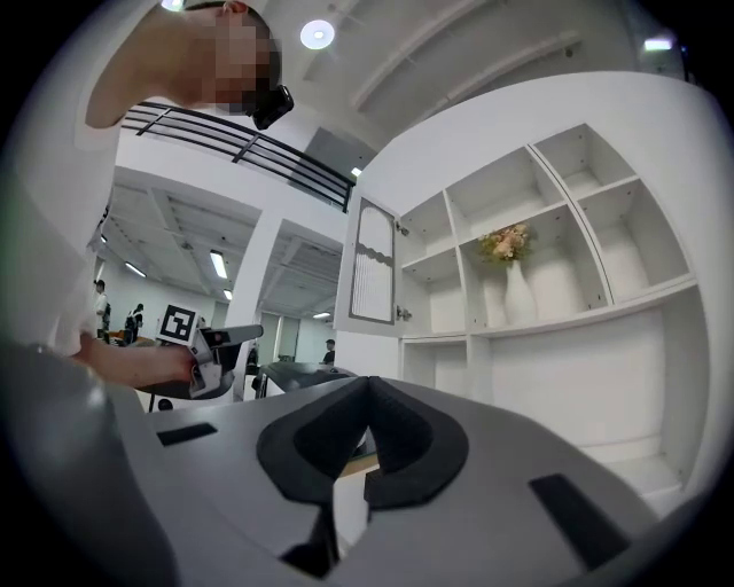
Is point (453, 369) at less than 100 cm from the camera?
yes
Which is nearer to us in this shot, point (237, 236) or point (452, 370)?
Point (452, 370) is closer.
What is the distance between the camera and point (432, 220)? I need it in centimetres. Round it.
89 cm, roughly.
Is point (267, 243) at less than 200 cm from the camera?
yes
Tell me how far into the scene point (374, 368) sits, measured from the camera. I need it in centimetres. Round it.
108 cm.
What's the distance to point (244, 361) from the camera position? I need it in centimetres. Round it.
Close to 112 cm.
